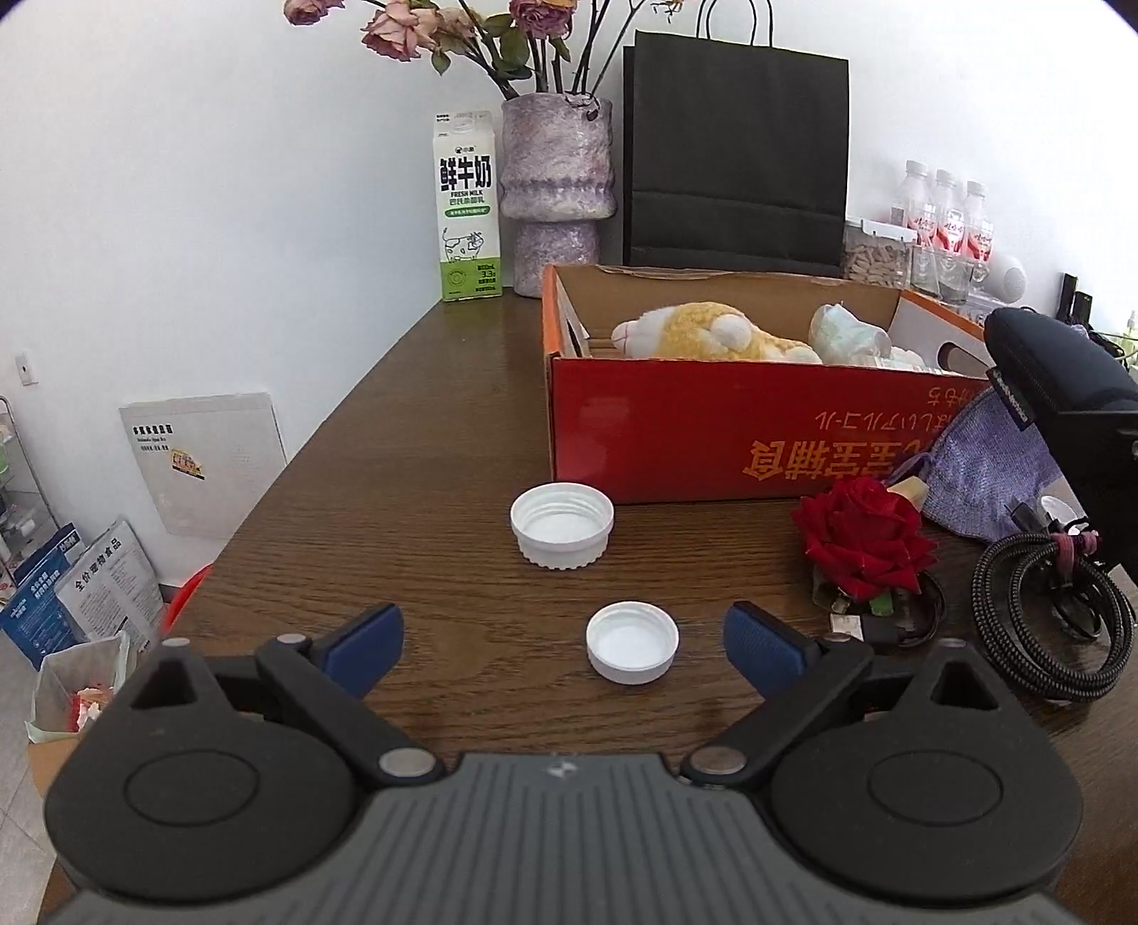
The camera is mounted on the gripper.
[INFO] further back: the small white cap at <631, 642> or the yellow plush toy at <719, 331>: The yellow plush toy
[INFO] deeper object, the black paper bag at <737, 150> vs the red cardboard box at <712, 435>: The black paper bag
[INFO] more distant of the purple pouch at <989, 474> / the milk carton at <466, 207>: The milk carton
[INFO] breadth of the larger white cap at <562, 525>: 41 mm
